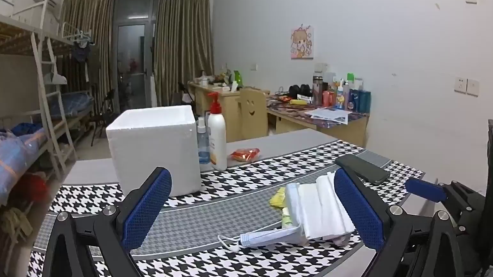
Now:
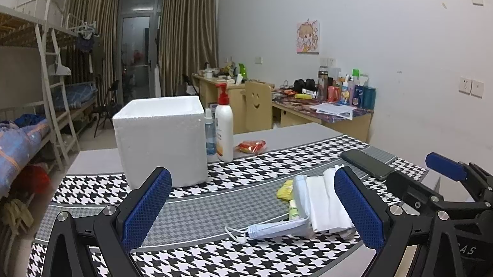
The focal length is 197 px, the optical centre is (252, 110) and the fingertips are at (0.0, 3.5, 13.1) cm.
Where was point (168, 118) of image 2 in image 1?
[160, 128]
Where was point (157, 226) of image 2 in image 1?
[152, 235]
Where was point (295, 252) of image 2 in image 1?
[288, 259]
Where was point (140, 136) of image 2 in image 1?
[133, 147]
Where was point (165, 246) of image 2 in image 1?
[159, 254]
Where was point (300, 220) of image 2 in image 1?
[293, 228]
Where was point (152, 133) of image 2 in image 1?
[145, 143]
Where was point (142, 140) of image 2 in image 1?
[135, 150]
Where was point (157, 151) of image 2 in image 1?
[151, 160]
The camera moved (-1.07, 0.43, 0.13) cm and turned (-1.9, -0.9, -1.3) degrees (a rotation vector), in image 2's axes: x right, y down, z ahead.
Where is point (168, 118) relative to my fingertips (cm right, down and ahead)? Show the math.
Match in image 1: (160, 128)
Lens distortion: small
Corrected for the turn = (160, 128) rotated by (1.9, 0.9, 1.3) degrees = (164, 119)
Parallax in x = 164 - 168 = -4 px, too small to triangulate
Depth by eye ≈ 31.9 cm
Right of the camera ≈ -14.5 cm
Down from the camera ≈ 1.4 cm
From the fingertips = (right, down, depth) - fingertips = (-14.5, 1.4, 31.9) - (0.0, 3.5, 13.1) = (-14.5, -2.1, 18.8) cm
Would the fingertips close on that exact spot? no
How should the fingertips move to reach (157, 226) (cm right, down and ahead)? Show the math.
Match in image 1: (152, 235)
Lens distortion: too large to triangulate
Depth by eye ≈ 25.1 cm
Right of the camera ≈ -15.3 cm
Down from the camera ≈ 18.7 cm
From the fingertips = (right, down, depth) - fingertips = (-15.3, 18.7, 25.1) - (0.0, 3.5, 13.1) = (-15.3, 15.2, 12.0) cm
Would the fingertips close on that exact spot? no
